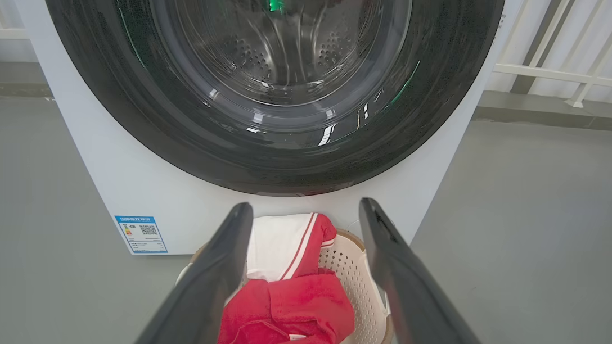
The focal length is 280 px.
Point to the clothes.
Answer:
(292, 306)

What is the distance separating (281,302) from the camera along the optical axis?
433mm

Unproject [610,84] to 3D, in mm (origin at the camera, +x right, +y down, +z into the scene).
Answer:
(1390, -400, 1133)

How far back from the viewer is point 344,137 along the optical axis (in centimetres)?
38.1

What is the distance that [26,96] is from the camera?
984mm

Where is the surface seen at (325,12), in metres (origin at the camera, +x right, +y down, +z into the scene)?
(0.023, -0.190, 0.315)

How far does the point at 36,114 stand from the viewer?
91.4cm

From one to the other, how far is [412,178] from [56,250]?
0.709m

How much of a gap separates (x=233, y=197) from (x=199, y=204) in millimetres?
60

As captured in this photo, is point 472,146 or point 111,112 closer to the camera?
point 111,112

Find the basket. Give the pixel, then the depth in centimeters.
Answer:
(359, 294), 45.1 centimeters

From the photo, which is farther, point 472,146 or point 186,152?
point 472,146

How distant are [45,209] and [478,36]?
901 millimetres

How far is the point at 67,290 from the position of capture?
0.498 meters

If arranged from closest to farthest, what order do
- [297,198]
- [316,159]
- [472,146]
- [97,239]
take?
1. [316,159]
2. [297,198]
3. [97,239]
4. [472,146]

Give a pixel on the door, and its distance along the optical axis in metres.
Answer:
(269,64), 0.357 metres

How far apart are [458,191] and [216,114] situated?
2.341ft

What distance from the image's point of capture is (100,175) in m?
0.416

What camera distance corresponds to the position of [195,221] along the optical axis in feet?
1.617

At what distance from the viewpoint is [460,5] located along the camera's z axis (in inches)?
10.82
